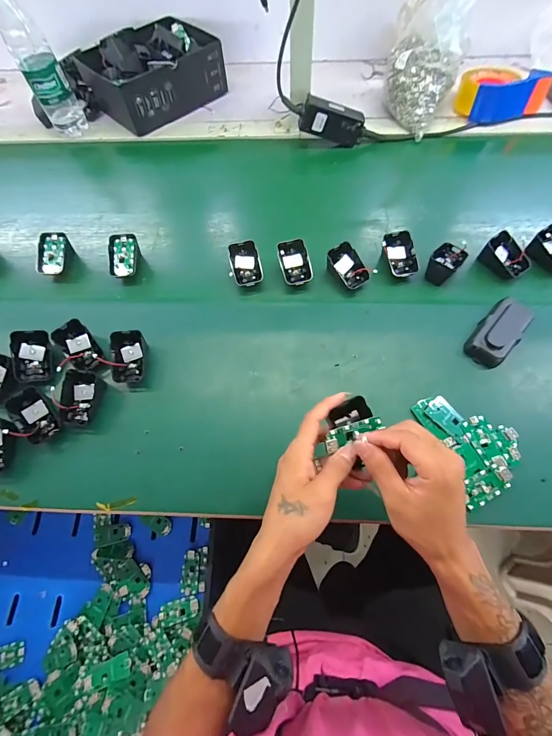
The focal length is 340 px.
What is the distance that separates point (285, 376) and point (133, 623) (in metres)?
0.475

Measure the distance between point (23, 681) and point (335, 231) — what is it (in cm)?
100.0

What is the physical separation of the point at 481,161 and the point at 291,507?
2.720 feet

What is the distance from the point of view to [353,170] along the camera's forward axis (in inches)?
28.62

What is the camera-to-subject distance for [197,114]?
2.383 ft

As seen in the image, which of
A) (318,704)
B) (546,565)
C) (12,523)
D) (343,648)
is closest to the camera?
(318,704)

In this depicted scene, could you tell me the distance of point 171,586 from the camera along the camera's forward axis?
1.861ft

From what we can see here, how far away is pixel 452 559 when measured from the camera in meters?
0.283

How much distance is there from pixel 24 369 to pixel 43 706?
0.511 meters

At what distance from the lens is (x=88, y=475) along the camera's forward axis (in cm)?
43.0

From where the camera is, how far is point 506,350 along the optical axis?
452 millimetres

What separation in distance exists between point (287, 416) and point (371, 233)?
0.560m

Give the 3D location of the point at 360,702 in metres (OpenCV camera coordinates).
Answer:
(0.081, 0.322, 0.327)

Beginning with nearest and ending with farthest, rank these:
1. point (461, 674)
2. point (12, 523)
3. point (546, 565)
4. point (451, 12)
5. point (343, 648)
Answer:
point (461, 674), point (343, 648), point (451, 12), point (12, 523), point (546, 565)

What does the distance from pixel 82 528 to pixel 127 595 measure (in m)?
0.143

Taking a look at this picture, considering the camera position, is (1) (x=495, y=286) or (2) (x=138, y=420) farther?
(1) (x=495, y=286)

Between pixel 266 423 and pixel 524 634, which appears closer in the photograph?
pixel 524 634

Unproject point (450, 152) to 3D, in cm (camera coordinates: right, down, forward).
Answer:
(36.9, -45.7, 72.0)

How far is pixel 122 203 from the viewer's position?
2.801ft

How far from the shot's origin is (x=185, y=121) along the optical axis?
2.336 ft

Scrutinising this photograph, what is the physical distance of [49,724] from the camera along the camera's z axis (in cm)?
49.3

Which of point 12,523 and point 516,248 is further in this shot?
point 12,523

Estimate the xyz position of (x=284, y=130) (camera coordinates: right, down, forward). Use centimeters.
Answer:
(1.8, -48.2, 69.2)
